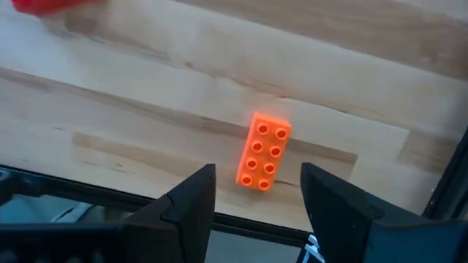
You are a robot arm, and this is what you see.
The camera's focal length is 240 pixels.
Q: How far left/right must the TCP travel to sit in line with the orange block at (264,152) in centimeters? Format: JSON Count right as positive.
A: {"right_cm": 1.2}
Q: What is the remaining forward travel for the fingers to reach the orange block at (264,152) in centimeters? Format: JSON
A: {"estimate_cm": 9.2}
